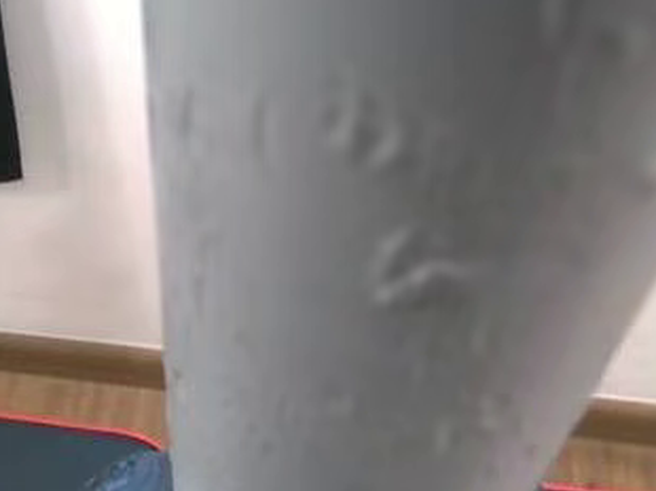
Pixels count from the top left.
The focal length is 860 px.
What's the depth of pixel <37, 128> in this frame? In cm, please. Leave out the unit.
71.8
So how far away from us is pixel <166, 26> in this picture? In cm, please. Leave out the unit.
4.4
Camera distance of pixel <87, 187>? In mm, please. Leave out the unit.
769
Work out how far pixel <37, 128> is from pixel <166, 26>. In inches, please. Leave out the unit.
28.4
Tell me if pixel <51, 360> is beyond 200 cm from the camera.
no
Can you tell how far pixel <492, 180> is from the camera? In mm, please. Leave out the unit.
42
